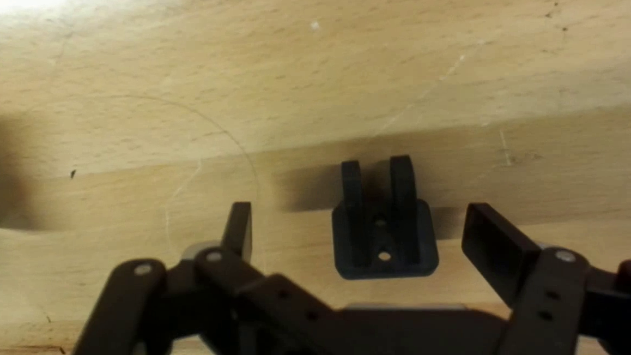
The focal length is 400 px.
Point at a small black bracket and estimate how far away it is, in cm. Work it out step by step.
Pixel: (384, 245)
Edge pixels: (332, 222), (430, 214)
Span in pixels = √((430 - 332)² + (222 - 214)²) = 98 px
Actual span ≈ 3.9 cm
Distance from the camera = focal length × actual span / span in pixels = 400 × 3.9 / 98 = 15.9 cm
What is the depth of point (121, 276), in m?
0.104
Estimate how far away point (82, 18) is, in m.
0.150
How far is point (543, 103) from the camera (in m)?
0.145
